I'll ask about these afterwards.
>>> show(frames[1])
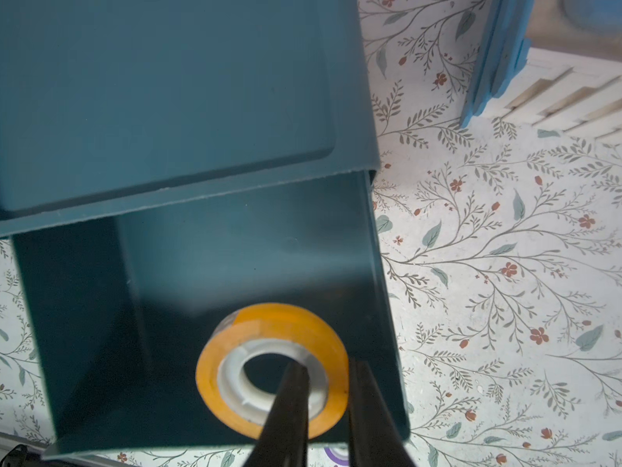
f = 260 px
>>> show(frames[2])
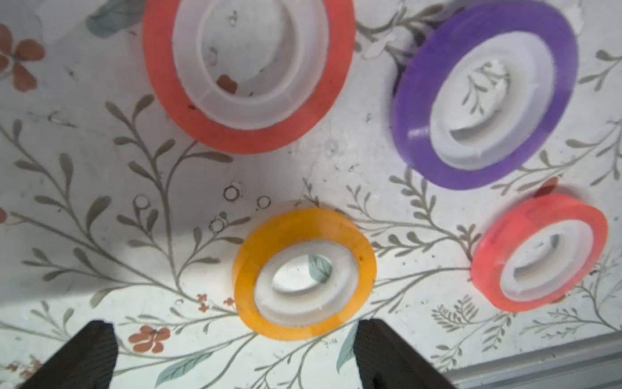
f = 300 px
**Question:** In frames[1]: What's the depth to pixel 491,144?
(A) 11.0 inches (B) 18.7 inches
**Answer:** A

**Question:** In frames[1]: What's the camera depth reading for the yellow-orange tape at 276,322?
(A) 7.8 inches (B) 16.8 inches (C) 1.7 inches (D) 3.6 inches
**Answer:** D

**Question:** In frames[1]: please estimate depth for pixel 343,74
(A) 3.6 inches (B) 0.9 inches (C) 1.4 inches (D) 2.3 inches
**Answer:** A

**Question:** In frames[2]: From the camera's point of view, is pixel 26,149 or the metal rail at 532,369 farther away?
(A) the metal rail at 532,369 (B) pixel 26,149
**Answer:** A

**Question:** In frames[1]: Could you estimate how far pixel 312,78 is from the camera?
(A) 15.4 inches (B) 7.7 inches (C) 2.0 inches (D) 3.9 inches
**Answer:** D

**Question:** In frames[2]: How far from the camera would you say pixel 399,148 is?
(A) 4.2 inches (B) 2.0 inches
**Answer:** A

